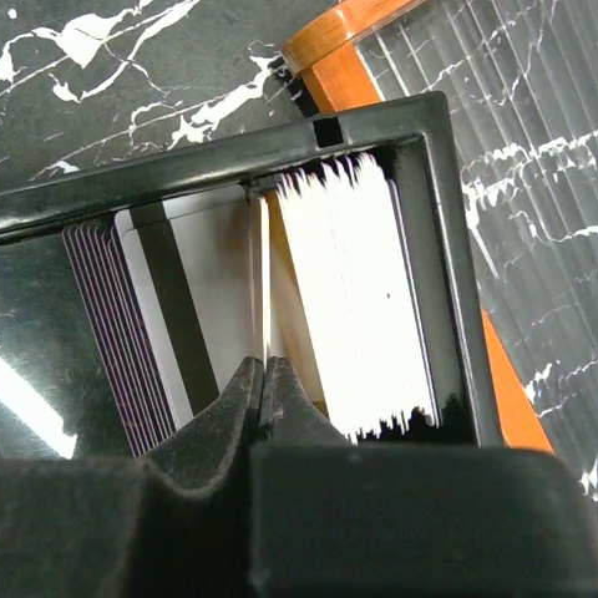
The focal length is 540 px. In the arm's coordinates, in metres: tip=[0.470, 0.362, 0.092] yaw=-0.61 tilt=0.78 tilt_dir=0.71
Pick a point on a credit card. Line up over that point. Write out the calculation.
Credit card: at (263, 275)
Spot straight below the gripper: (238, 337)
Error right in the picture ≈ 0.006 m
Error up in the picture ≈ 0.023 m
Picture right, in the arm's axes = (cos(yaw), sin(yaw)) = (cos(-0.61), sin(-0.61)) = (0.820, -0.573)
Picture up, in the arm's axes = (-sin(yaw), cos(yaw)) = (0.573, 0.820)
Move = error right · picture right + error up · picture up = 0.006 · (0.820, -0.573) + 0.023 · (0.573, 0.820) = (0.018, 0.015) m
Target = tip + move = (0.470, 0.362) + (0.018, 0.015) = (0.488, 0.377) m
Distance to move = √(0.018² + 0.015²) = 0.023 m
Already lined up (within 0.02 m)? 0.023 ≥ 0.02, so no
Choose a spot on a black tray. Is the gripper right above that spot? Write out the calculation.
Black tray: at (140, 178)
Spot straight below the gripper: (238, 337)
Error right in the picture ≈ -0.031 m
Error up in the picture ≈ 0.050 m
Picture right, in the arm's axes = (cos(yaw), sin(yaw)) = (cos(-0.61), sin(-0.61)) = (0.820, -0.573)
Picture up, in the arm's axes = (-sin(yaw), cos(yaw)) = (0.573, 0.820)
Move = error right · picture right + error up · picture up = -0.031 · (0.820, -0.573) + 0.050 · (0.573, 0.820) = (0.003, 0.059) m
Target = tip + move = (0.470, 0.362) + (0.003, 0.059) = (0.473, 0.421) m
Distance to move = √(0.003² + 0.059²) = 0.059 m
Lined up (within 0.02 m)? 0.059 ≥ 0.02, so no
